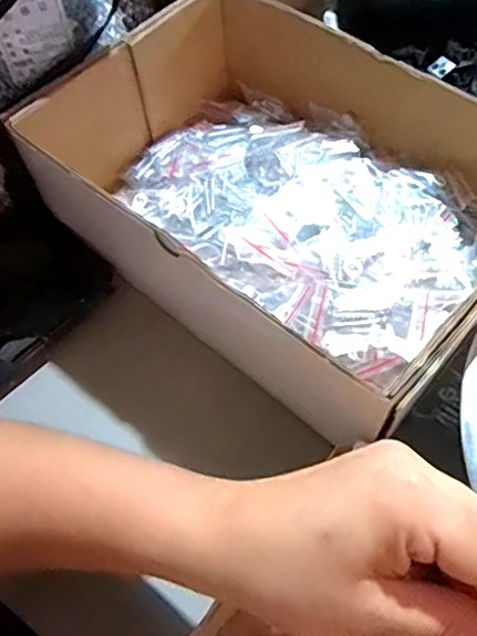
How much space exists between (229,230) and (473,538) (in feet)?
0.787

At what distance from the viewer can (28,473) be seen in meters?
0.271

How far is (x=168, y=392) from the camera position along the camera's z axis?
392mm

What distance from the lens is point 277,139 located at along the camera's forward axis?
427mm

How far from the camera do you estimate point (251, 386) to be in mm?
380

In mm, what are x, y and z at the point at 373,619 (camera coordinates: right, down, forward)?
(48, 106, 221)

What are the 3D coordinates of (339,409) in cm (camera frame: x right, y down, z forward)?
(4.8, 4.3, 29.5)

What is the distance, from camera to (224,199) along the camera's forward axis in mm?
412

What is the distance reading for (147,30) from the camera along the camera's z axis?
0.415m

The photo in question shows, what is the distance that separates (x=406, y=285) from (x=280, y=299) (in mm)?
72

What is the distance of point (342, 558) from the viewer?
8.61 inches

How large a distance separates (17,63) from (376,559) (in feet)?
1.158

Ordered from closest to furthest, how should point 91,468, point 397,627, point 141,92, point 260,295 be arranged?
point 397,627 → point 91,468 → point 260,295 → point 141,92

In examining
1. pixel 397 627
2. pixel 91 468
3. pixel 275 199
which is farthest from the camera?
pixel 275 199

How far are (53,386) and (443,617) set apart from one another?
0.265 m

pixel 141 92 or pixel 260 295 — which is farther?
pixel 141 92

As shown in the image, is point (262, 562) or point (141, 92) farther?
point (141, 92)

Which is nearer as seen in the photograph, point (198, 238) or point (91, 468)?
point (91, 468)

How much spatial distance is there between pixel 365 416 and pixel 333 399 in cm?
1.7

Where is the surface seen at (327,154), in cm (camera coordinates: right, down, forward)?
(6.0, -11.1, 41.3)

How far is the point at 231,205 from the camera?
0.407m

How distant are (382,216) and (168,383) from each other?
6.54 inches

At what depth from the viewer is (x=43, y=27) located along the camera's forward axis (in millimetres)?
382
